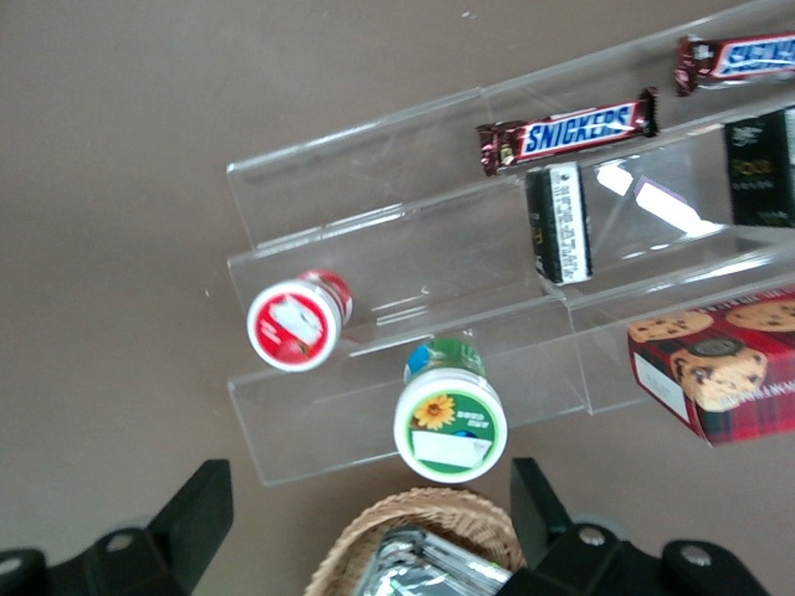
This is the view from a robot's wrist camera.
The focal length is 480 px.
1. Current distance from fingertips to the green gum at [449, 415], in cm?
7.9 centimetres
